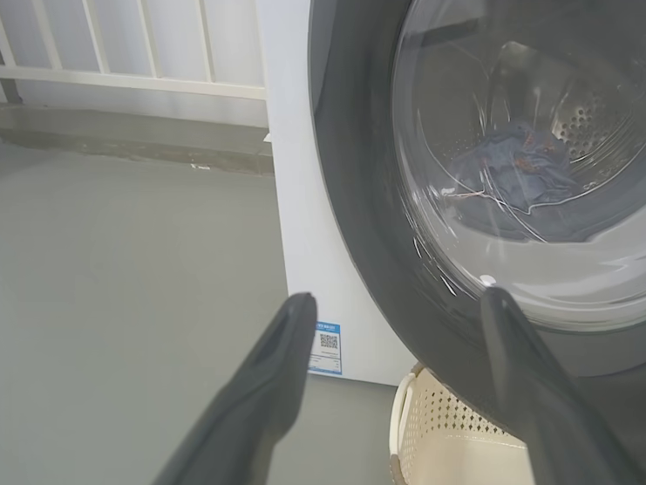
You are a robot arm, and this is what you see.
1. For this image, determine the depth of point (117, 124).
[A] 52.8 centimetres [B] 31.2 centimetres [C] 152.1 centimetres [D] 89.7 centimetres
[C]
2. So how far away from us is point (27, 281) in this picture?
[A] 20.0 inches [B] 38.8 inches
[B]
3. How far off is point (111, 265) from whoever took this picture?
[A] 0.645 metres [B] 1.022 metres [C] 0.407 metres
[B]
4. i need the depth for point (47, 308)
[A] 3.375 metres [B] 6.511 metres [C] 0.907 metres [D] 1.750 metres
[C]
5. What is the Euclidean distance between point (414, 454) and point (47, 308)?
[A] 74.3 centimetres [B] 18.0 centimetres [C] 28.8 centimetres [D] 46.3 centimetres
[A]
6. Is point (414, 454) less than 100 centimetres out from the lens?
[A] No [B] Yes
[B]
